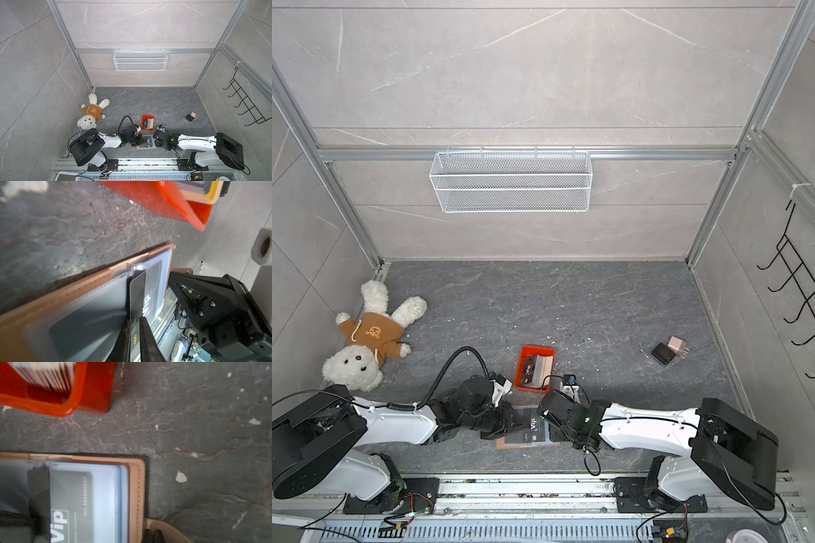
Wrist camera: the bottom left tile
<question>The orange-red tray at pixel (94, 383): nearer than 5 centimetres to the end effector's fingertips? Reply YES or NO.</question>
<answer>NO.</answer>
